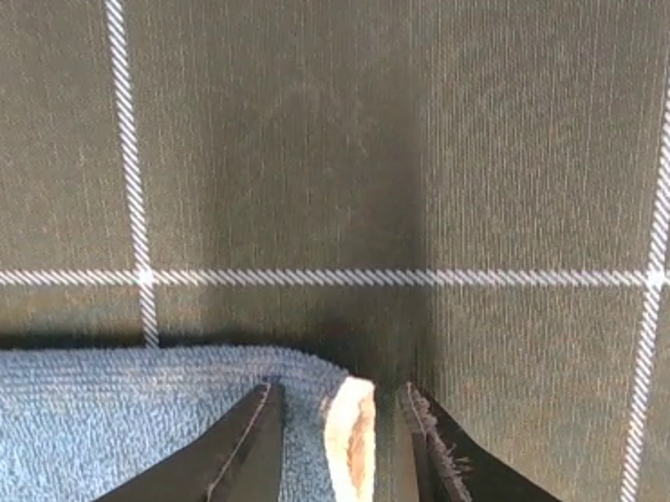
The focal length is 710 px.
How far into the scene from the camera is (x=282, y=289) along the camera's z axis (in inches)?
5.82

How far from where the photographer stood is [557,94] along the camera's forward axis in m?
0.133

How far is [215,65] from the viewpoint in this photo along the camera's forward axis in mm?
139

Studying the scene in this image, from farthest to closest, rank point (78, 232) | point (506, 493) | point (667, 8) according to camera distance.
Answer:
point (78, 232) → point (667, 8) → point (506, 493)

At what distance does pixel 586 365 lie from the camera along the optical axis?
144 mm

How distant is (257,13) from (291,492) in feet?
0.323

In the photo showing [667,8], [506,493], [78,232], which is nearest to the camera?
[506,493]

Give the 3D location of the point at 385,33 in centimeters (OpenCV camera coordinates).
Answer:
(0.9, -4.0, 13.4)

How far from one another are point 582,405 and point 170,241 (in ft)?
0.305

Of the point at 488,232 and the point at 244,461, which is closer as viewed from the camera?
the point at 244,461

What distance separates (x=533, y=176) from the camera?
137 mm

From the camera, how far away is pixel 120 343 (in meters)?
0.155

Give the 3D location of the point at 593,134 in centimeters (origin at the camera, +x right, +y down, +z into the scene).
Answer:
(4.8, -2.2, 13.4)

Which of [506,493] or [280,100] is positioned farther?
[280,100]

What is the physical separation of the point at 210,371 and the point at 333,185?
4.7cm

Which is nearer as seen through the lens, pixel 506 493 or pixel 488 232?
pixel 506 493

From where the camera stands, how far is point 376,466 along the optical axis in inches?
6.09

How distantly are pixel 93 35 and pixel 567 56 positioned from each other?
89 mm

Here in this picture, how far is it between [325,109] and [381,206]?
2.2 cm

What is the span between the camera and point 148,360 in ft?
0.499

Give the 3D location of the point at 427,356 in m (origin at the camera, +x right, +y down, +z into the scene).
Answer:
(0.019, 0.022, 0.148)

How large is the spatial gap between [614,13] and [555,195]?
3.4 cm

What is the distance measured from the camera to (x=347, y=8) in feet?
0.439
